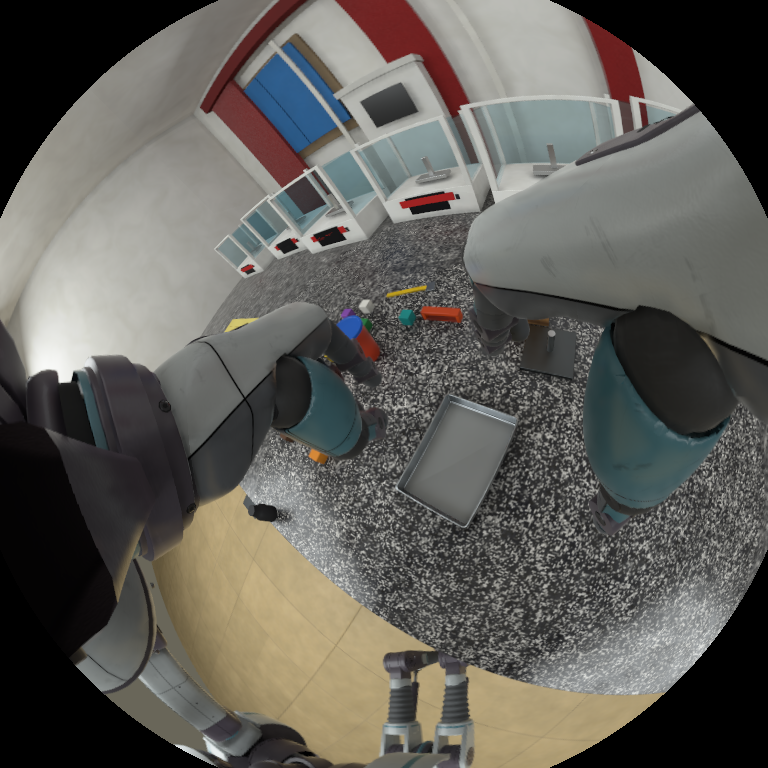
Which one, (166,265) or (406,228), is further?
(166,265)

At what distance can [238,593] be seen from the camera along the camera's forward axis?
1.42 metres

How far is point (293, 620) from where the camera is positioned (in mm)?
1142

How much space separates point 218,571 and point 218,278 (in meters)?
3.25

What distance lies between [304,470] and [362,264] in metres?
0.86

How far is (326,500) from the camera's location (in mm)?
555

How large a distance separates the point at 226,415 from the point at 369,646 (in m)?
1.74

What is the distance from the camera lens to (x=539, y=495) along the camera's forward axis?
14.08 inches

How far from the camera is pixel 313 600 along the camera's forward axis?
1186mm

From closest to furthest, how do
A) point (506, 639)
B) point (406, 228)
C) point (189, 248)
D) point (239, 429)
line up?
1. point (239, 429)
2. point (506, 639)
3. point (406, 228)
4. point (189, 248)

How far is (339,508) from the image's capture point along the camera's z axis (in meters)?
0.53

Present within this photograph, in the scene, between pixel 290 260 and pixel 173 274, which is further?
pixel 173 274

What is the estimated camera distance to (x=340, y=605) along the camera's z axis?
1.11 meters

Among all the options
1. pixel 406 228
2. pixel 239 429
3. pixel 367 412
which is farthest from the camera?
pixel 406 228

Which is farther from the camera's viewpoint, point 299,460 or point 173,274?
point 173,274

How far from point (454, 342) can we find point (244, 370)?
1.896 ft

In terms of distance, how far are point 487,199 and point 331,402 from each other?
4.098ft

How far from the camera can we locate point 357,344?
0.20m

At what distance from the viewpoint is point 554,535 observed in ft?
1.01

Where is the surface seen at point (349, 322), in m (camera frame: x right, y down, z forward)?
(-0.090, -0.160, 0.637)

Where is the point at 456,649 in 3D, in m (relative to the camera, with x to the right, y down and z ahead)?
(0.134, 0.492, 0.265)

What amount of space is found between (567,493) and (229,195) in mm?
3847

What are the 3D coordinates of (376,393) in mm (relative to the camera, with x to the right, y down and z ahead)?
(-19, 24, 639)
